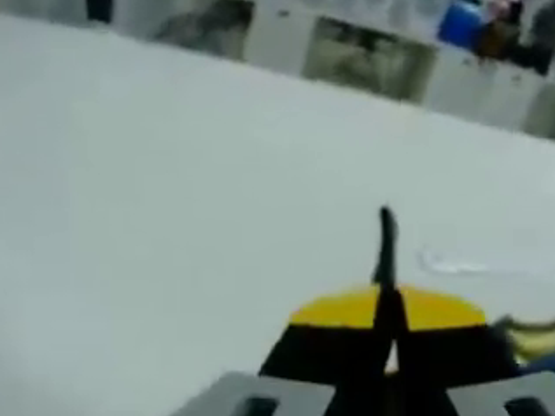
the spot at column 456, row 16 z-depth ... 77.2 inches
estimated depth of the spot at column 74, row 37 ... 36.8 inches
the spot at column 116, row 315 depth (from camera) ... 13.7 inches
